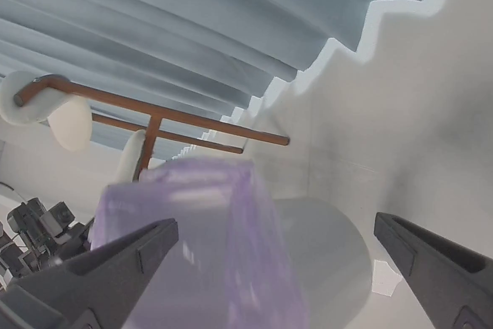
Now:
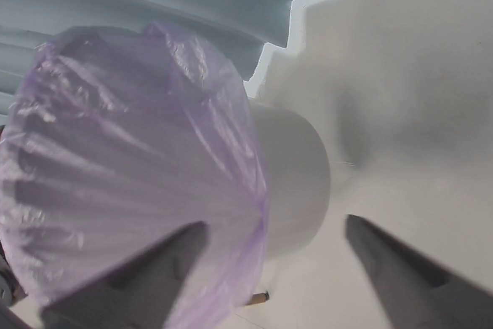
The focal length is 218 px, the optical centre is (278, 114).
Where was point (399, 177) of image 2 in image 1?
[436, 220]
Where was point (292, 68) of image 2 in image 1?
[355, 73]
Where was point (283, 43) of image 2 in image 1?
[352, 45]
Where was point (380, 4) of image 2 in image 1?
[468, 42]
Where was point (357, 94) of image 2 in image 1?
[420, 126]
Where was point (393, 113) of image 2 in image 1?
[450, 160]
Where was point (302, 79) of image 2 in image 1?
[363, 88]
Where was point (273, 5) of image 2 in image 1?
[351, 2]
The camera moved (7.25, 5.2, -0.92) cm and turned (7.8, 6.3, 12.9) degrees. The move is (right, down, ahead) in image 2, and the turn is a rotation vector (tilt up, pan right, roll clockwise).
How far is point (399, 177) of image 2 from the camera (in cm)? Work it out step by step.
In image 1: (436, 220)
Lens distortion: too large to triangulate
Estimated depth ~ 28.1 cm
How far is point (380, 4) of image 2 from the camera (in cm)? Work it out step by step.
In image 1: (468, 42)
Lens distortion: too large to triangulate
Estimated depth ~ 33.9 cm
